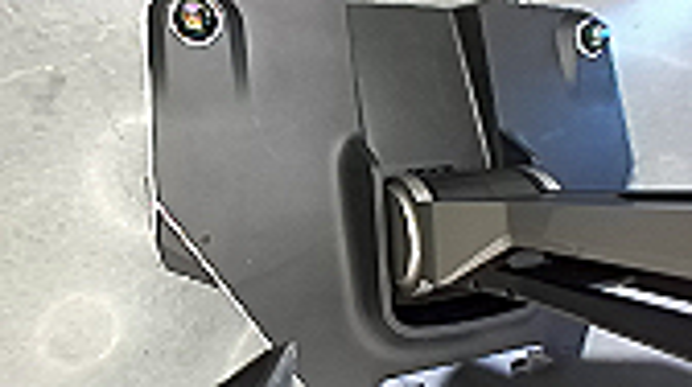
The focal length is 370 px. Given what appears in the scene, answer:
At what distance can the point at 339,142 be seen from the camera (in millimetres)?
424

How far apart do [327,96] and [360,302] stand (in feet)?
0.766

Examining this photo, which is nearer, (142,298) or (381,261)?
(381,261)

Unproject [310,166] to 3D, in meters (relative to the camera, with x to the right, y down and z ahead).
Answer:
(-0.039, -0.030, 0.413)

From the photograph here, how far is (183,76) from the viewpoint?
0.394m

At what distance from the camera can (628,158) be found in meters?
0.560

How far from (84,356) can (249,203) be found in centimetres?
51.4

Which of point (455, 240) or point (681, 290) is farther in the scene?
point (455, 240)

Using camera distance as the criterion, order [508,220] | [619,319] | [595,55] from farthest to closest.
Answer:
[595,55] > [508,220] > [619,319]

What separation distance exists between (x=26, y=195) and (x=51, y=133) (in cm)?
11.1

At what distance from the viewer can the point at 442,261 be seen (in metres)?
0.325

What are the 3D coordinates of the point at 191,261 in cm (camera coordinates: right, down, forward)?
(-16.6, 7.3, 40.2)

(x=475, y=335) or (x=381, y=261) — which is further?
(x=475, y=335)

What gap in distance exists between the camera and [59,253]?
637 millimetres

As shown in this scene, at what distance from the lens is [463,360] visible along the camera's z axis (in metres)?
0.435

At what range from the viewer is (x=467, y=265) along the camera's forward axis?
30.8cm

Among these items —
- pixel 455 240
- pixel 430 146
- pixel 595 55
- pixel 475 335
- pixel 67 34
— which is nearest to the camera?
pixel 455 240

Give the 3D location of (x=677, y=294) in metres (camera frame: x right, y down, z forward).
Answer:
(0.185, 0.056, 0.209)

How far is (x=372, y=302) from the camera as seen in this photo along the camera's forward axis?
1.306 feet

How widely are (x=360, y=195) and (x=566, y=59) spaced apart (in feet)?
1.283

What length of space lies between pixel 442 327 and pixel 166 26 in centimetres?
43.2

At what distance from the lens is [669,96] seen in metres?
1.042

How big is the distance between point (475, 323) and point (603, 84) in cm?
41.7
